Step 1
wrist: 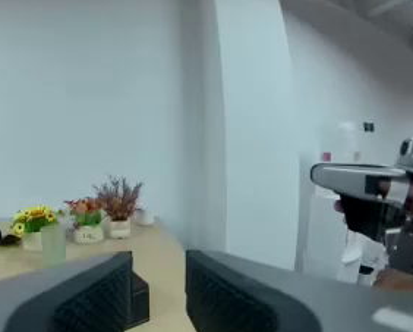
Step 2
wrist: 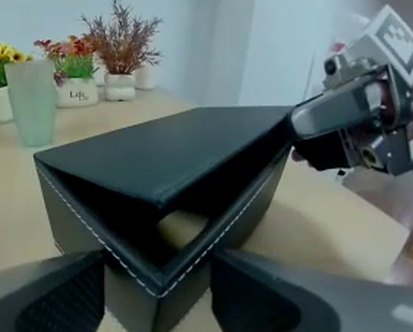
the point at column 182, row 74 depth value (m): 1.04
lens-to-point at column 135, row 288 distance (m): 0.10
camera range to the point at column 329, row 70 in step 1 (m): 1.87
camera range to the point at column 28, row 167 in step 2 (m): 0.25
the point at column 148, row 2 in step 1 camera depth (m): 1.20
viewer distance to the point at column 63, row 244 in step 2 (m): 0.12
